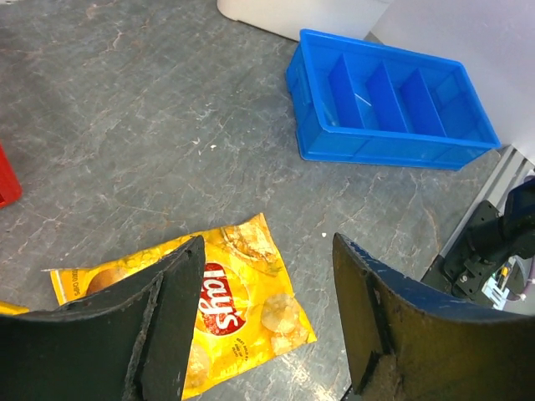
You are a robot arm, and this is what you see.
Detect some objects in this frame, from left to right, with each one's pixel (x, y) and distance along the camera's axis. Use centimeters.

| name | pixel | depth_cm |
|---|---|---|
| red object | [10, 188] | 33.1 |
| yellow chip bag | [249, 314] | 37.6 |
| blue plastic bin | [355, 100] | 52.6 |

